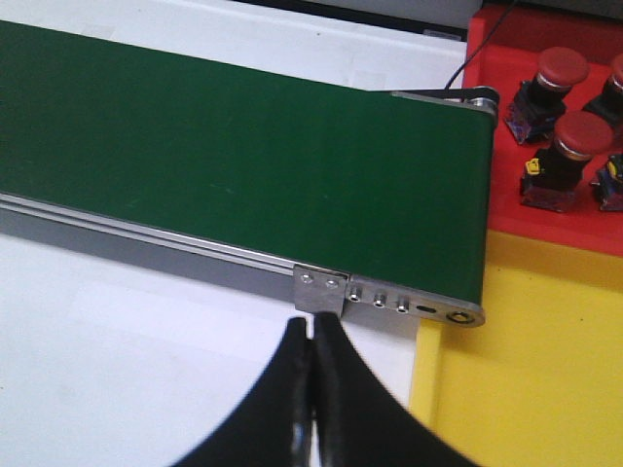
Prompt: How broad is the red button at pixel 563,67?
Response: Around 3.7 cm across.

